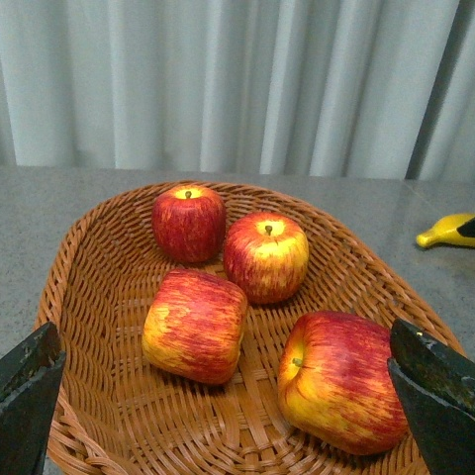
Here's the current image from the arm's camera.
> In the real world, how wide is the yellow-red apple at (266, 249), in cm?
6.6
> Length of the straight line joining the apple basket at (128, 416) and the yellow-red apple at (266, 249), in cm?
15.1
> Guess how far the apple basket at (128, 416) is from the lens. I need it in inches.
9.3
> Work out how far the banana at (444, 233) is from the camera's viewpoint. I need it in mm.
441
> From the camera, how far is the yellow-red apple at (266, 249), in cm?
29.8
